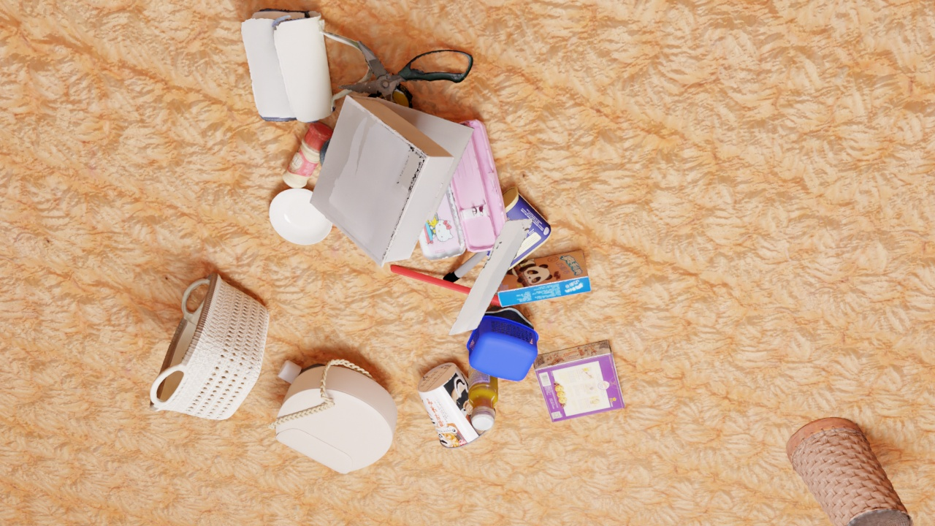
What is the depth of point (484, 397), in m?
1.165
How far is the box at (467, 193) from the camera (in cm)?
104.6
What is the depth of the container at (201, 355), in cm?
113.9
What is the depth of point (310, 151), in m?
1.026
